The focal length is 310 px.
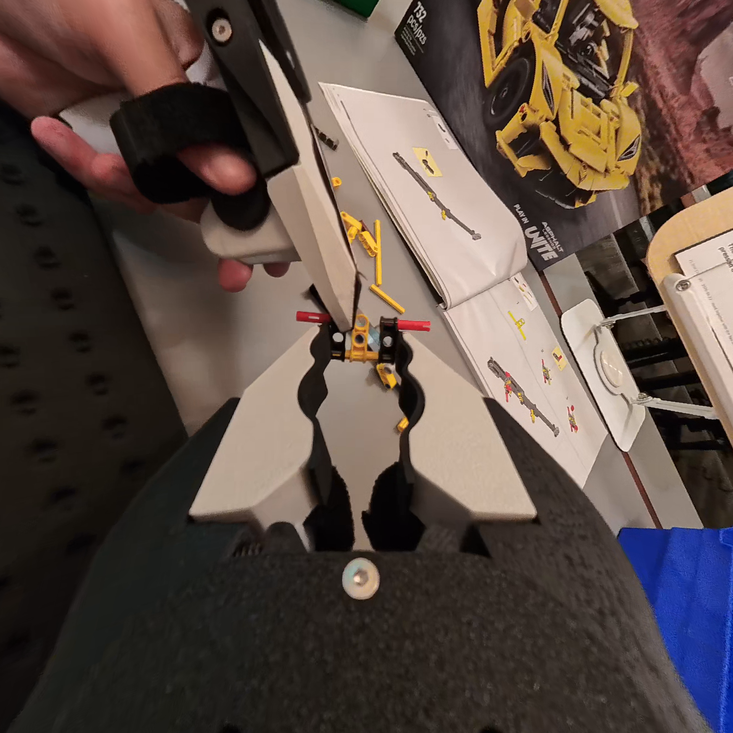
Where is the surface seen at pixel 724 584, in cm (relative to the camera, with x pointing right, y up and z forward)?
(31.8, -19.4, 27.3)

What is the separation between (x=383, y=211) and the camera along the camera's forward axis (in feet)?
1.03

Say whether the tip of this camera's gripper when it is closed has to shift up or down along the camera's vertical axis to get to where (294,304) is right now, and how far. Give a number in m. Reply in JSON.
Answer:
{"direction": "up", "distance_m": 0.031}

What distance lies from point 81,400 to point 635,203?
0.54 meters

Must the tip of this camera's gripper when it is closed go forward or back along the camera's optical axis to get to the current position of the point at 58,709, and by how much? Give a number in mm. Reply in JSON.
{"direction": "back", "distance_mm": 112}

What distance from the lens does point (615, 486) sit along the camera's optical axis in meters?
0.42

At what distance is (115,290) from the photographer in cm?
15.9

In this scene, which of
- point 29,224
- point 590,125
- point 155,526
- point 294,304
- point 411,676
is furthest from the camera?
point 590,125

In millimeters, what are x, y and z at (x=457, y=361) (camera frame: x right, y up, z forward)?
(93, 5, 312)

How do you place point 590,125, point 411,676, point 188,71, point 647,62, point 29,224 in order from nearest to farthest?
point 411,676, point 188,71, point 29,224, point 647,62, point 590,125

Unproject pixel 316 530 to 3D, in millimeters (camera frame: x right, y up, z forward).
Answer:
(-32, -105, 197)

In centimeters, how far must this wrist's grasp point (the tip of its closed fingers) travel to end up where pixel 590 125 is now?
41.2

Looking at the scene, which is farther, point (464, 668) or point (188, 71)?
point (188, 71)

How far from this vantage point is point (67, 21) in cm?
9.9

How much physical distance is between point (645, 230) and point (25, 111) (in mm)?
3765

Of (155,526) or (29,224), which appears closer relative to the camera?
(155,526)

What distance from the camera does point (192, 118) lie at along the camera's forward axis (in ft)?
0.33

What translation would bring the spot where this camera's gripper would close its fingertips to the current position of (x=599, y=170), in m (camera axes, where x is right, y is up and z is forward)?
(0.276, 0.217, 0.212)

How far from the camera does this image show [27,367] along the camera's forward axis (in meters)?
0.13

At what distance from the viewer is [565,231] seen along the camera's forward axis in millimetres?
414

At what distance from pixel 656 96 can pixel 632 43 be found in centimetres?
5.5

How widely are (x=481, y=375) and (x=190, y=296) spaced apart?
0.884ft

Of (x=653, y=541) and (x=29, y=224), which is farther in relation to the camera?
(x=653, y=541)

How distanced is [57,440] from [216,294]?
111 mm

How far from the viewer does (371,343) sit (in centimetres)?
24.9

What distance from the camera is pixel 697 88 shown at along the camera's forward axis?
294 mm

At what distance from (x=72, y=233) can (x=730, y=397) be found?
57.3cm
